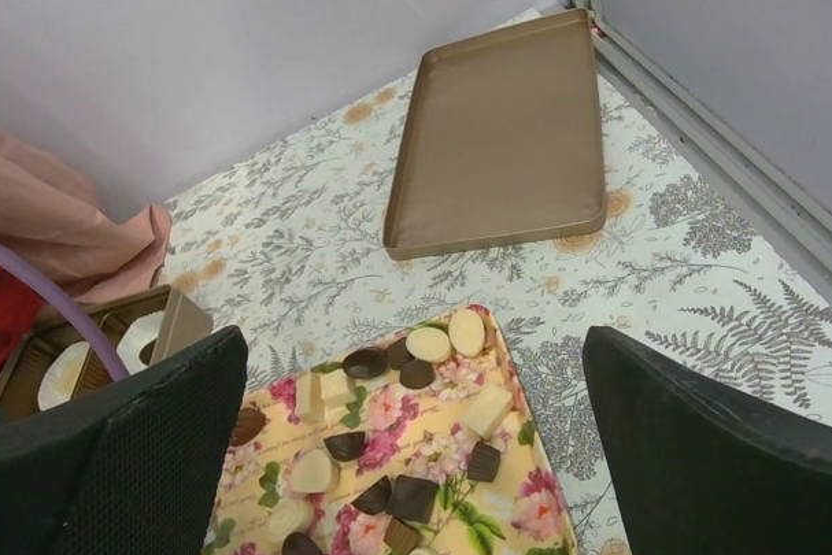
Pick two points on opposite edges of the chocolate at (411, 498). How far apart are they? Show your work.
Actual span ≈ 2.9 cm
Edges: (391, 493), (433, 504)
Span in pixels = √((433 − 391)² + (504 − 493)²) = 43 px
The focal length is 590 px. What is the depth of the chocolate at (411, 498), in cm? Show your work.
Depth = focal length × actual span / span in pixels = 590 × 2.9 / 43 = 39.8 cm
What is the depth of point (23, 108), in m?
0.659
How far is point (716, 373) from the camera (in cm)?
38.4
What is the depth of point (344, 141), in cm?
70.6
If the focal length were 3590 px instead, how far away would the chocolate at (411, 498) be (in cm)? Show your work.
Depth = focal length × actual span / span in pixels = 3590 × 2.9 / 43 = 242.1 cm
